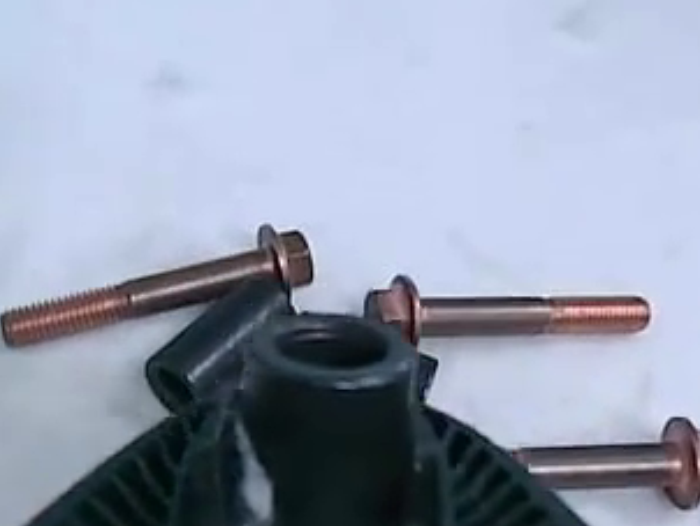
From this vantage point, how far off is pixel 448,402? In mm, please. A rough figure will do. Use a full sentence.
In camera coordinates, pixel 448,402 has a depth of 240mm.
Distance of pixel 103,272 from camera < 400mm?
yes
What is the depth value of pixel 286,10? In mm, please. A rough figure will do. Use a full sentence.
The distance between the lens and pixel 286,10 is 335mm.
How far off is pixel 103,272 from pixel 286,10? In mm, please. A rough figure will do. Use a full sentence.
From pixel 286,10 to pixel 103,272 it is 123mm.
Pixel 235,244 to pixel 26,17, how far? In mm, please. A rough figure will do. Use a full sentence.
The vector from pixel 235,244 to pixel 26,17 has a length of 110mm.
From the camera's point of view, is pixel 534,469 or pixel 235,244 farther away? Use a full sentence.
Between pixel 235,244 and pixel 534,469, the one lying at greater depth is pixel 235,244.
